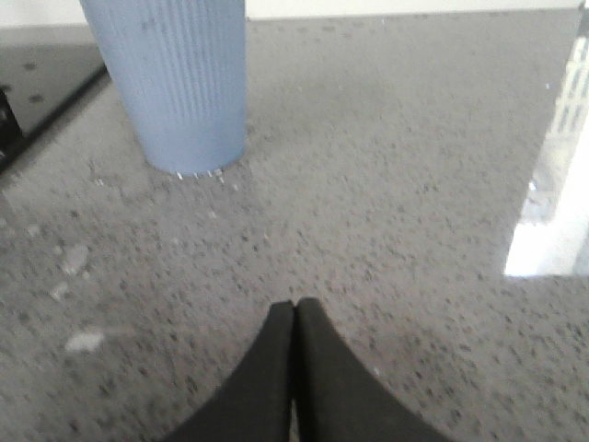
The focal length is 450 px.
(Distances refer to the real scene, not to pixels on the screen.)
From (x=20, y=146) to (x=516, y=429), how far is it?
11.46 inches

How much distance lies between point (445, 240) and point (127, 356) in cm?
13.5

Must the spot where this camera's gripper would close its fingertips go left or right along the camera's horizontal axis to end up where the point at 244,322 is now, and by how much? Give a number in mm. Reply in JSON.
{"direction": "left", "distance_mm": 20}

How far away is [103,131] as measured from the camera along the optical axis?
0.976 feet

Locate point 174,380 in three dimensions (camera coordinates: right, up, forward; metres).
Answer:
(-0.040, -0.054, 0.146)

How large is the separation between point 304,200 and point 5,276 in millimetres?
134

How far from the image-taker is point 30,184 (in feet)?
0.812

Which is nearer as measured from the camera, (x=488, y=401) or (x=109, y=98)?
(x=488, y=401)

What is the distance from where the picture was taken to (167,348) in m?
0.156

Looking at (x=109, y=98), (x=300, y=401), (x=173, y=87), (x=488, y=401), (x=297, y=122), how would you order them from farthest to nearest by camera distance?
(x=109, y=98) → (x=297, y=122) → (x=173, y=87) → (x=488, y=401) → (x=300, y=401)

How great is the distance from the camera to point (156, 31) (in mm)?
191

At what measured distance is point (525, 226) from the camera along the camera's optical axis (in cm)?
20.3

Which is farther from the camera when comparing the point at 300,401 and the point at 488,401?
the point at 488,401

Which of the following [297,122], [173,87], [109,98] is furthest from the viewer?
[109,98]

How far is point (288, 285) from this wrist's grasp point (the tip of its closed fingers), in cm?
6.1

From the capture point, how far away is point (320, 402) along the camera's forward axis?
0.071 meters

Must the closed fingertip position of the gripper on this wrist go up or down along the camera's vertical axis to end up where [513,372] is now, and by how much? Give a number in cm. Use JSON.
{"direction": "down", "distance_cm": 1.9}

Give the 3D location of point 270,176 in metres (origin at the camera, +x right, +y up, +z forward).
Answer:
(-0.015, 0.019, 0.244)

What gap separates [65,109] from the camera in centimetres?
32.5

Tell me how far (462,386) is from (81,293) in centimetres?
14.3

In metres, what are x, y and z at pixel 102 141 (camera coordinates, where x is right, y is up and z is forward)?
(-0.123, 0.044, 0.286)

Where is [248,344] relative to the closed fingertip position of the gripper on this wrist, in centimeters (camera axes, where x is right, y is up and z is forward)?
(-1.8, -1.4, 3.9)

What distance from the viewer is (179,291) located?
0.583 feet

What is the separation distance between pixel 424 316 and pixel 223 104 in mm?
139

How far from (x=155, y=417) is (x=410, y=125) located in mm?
223

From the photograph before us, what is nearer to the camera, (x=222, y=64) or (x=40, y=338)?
(x=40, y=338)

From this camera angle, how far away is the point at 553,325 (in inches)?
6.24
